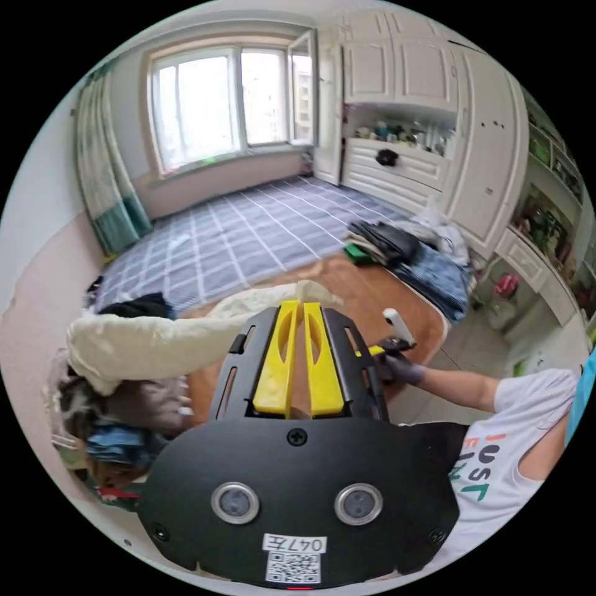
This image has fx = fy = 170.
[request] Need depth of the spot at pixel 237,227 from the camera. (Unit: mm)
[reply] Approximately 2105 mm
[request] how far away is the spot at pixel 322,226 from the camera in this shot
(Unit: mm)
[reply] Approximately 2118 mm
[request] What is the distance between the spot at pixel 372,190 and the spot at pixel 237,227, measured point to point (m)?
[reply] Approximately 2.588 m
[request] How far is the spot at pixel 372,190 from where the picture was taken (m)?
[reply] Approximately 2.785 m
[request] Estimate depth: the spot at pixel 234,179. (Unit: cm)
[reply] Approximately 325.1 cm
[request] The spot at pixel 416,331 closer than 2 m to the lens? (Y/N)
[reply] Y
